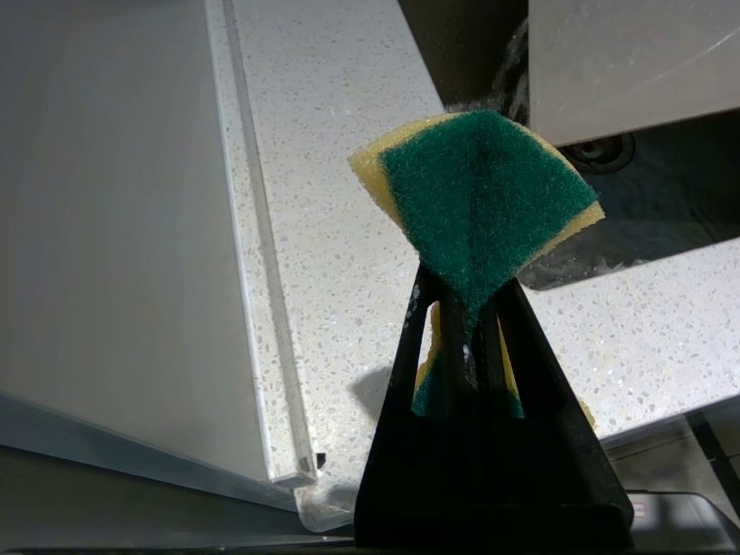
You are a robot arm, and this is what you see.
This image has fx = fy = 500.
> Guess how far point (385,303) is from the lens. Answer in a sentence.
Looking through the camera, point (385,303) is about 13.1 inches away.
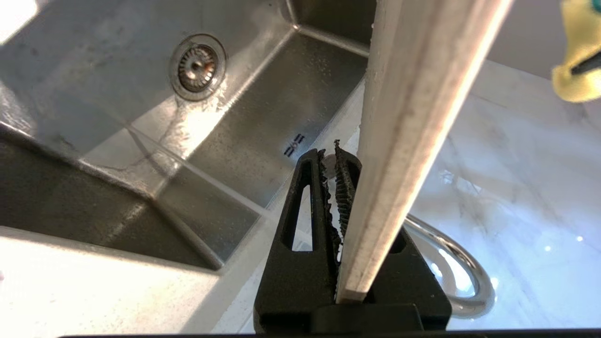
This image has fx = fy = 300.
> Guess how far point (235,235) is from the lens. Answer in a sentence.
Looking through the camera, point (235,235) is about 20.6 inches away.
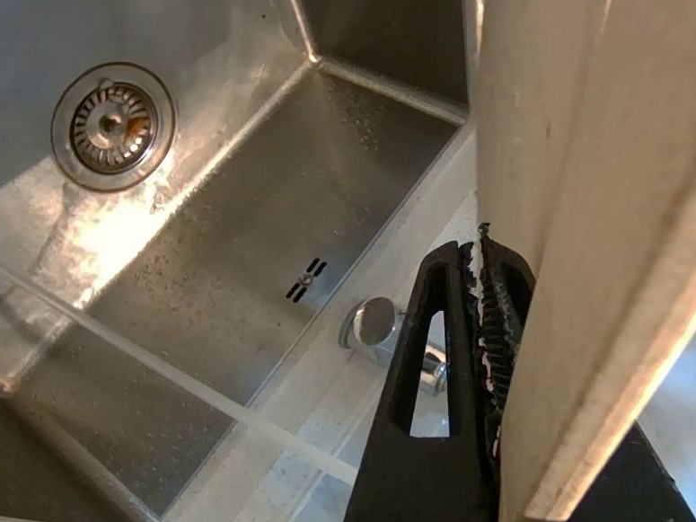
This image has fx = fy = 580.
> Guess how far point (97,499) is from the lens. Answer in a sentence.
Looking through the camera, point (97,499) is about 18.8 inches away.
